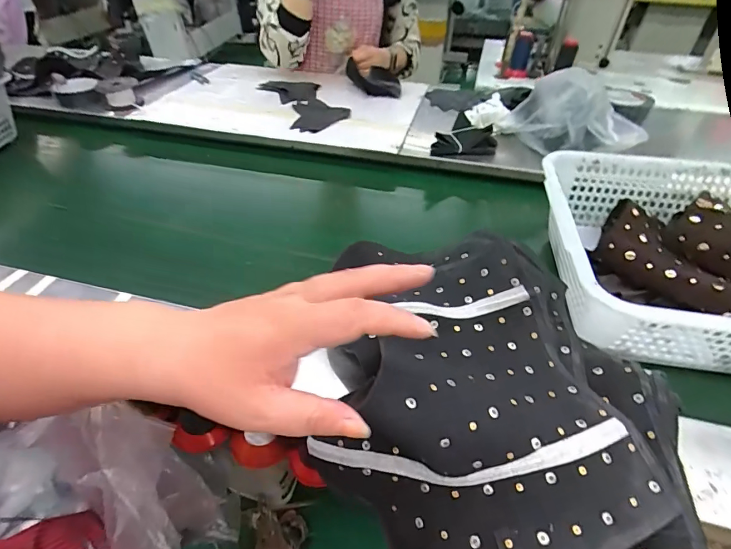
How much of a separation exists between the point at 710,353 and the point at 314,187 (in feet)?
1.976

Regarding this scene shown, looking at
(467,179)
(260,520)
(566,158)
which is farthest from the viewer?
(260,520)

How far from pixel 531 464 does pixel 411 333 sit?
153 millimetres

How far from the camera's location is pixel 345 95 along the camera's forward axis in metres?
0.909

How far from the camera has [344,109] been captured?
31.91 inches

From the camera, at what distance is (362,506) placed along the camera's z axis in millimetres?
968

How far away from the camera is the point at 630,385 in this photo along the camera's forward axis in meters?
0.334

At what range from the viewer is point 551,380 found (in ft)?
1.105

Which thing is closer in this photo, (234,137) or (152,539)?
(152,539)

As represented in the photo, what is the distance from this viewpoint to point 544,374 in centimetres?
34.2

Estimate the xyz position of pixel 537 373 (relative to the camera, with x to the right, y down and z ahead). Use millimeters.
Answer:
(146, 84, 342)

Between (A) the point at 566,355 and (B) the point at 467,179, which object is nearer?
(A) the point at 566,355

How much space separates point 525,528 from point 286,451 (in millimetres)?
285

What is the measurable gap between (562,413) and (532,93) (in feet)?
1.866

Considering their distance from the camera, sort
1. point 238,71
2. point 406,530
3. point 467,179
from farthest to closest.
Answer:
point 238,71 → point 467,179 → point 406,530

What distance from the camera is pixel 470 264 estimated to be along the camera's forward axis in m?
0.396

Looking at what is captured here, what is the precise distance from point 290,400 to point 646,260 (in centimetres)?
48.2

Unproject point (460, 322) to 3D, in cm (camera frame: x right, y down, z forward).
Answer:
(8.7, 4.4, 36.6)

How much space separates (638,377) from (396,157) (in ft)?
1.662

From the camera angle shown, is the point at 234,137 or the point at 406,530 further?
the point at 234,137

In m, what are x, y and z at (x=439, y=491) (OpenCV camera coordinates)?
(0.056, 0.164, 0.304)

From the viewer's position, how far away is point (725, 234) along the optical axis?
0.464 meters

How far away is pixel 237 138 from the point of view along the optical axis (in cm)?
74.0
